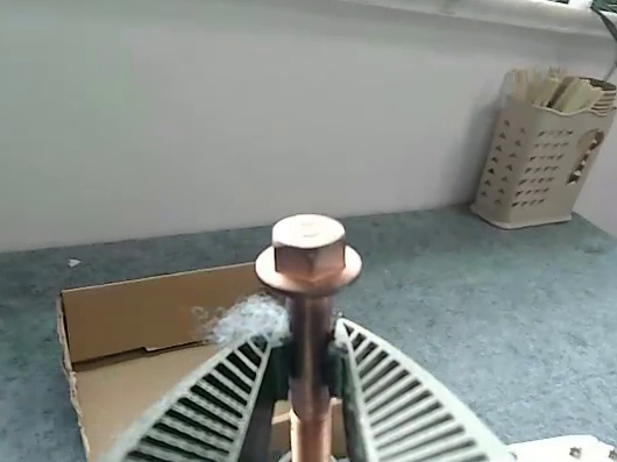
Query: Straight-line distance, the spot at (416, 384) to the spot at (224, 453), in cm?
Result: approximately 3.8 centimeters
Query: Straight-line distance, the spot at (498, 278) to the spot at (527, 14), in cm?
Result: approximately 29.5 centimeters
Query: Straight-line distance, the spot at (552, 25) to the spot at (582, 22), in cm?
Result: approximately 4.8 centimeters
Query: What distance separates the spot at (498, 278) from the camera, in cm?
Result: approximately 55.9 centimeters
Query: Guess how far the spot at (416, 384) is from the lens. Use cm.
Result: approximately 10.0 centimeters
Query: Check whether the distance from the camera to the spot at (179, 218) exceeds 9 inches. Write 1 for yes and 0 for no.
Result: 1
